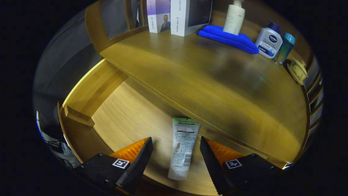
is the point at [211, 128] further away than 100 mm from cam no
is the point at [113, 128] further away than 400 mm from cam no
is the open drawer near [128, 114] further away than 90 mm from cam yes
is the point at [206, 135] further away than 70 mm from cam yes
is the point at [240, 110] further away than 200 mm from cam no
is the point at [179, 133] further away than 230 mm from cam no
